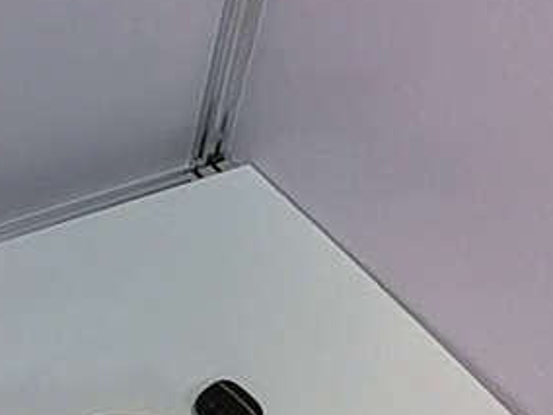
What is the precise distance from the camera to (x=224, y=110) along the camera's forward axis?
0.806m

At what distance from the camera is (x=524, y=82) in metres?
0.526

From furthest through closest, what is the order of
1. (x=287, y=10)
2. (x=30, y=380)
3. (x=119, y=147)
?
(x=119, y=147), (x=287, y=10), (x=30, y=380)

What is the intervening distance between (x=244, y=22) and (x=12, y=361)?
0.443m

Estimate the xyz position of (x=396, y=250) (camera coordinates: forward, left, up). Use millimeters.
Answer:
(683, -125, -44)

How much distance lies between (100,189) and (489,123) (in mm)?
451

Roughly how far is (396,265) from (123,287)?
280 mm

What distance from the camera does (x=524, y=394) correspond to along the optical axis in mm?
608

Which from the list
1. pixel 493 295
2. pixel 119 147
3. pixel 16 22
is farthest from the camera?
pixel 119 147

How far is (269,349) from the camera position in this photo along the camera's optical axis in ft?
1.980

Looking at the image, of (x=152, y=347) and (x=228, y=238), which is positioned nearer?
(x=152, y=347)

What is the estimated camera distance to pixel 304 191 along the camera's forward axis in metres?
0.763

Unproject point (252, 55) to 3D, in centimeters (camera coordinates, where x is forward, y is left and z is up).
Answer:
(75.8, 2.7, 17.6)

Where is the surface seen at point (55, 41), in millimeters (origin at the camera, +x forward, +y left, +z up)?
(600, 210, 160)

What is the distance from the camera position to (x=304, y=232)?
2.437 ft

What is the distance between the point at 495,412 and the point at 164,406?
1.056 ft

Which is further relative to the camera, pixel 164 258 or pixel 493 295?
pixel 164 258

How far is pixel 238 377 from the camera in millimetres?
571

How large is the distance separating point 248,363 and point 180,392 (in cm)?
7.2

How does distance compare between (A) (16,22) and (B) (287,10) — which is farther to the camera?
(B) (287,10)

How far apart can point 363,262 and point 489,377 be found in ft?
0.614

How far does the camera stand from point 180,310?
61.0 centimetres

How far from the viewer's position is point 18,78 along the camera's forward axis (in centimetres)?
59.5
